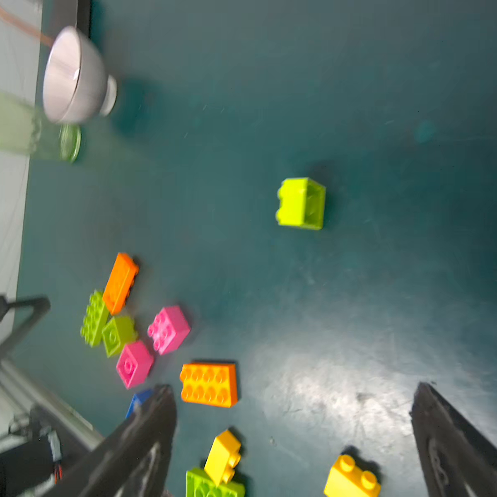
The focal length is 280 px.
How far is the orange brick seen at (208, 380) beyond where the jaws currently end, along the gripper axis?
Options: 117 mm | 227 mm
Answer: 117 mm
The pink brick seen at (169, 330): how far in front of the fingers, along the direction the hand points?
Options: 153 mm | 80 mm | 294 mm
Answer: 153 mm
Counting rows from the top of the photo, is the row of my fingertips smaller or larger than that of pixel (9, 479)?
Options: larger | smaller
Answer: smaller
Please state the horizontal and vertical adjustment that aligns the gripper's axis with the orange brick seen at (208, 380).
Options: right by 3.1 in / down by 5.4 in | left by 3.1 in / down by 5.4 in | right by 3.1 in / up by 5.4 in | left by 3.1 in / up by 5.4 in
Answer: left by 3.1 in / down by 5.4 in
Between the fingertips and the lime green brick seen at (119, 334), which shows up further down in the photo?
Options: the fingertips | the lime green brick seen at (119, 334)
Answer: the fingertips
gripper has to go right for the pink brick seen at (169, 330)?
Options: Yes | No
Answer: No
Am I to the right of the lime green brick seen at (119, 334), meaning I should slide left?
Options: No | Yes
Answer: Yes
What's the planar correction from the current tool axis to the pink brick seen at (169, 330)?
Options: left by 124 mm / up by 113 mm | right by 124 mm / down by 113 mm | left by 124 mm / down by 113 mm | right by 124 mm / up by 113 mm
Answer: left by 124 mm / down by 113 mm
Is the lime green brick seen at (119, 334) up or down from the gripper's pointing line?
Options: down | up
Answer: down
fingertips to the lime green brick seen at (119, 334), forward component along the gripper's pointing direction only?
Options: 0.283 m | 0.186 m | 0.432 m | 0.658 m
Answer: 0.186 m
